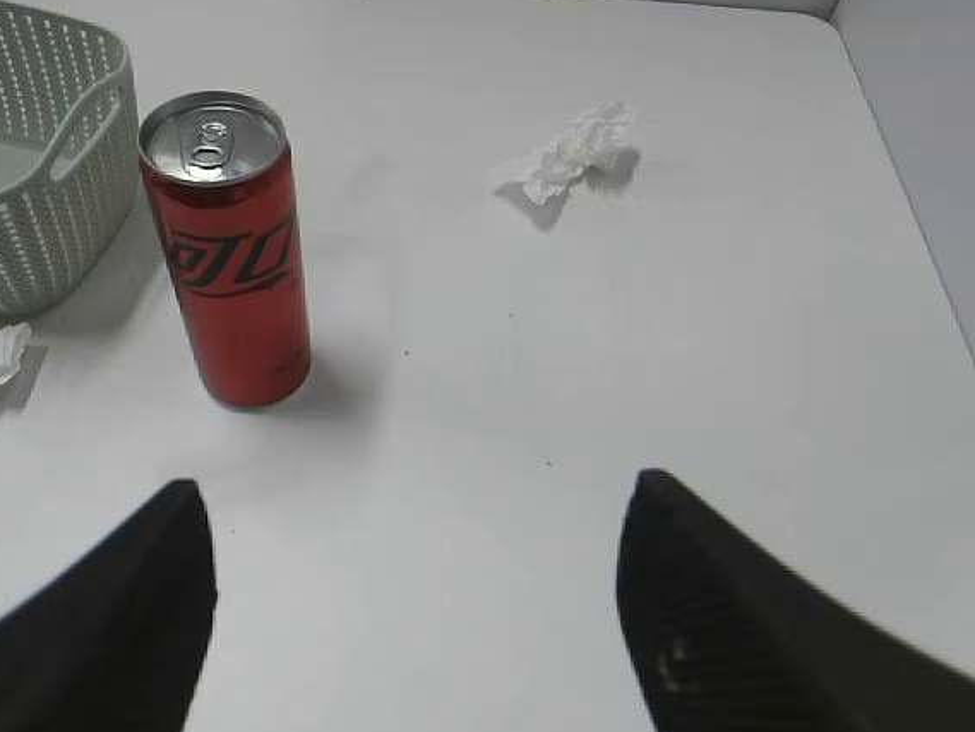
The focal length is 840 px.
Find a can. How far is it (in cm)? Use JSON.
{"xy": [215, 148], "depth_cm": 29.9}
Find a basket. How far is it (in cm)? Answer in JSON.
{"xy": [5, 100], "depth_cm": 49.0}
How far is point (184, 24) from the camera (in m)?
0.594
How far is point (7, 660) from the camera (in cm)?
7.6
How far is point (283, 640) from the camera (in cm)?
33.2
